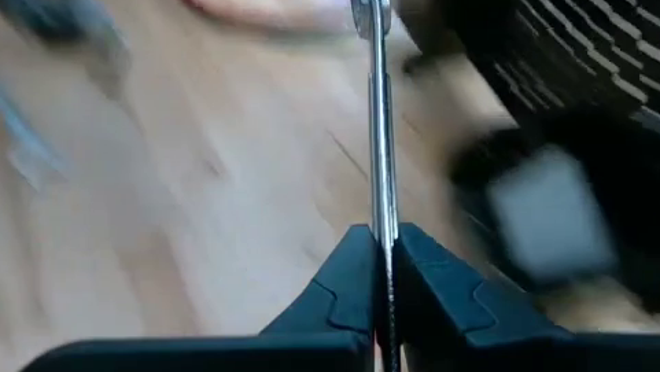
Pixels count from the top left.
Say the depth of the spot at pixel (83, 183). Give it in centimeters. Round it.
32
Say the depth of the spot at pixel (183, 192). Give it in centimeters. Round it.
32
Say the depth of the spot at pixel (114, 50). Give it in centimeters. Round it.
40
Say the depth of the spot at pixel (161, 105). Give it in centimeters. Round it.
37
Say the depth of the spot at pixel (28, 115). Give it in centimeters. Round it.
35
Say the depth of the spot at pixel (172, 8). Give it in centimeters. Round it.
44
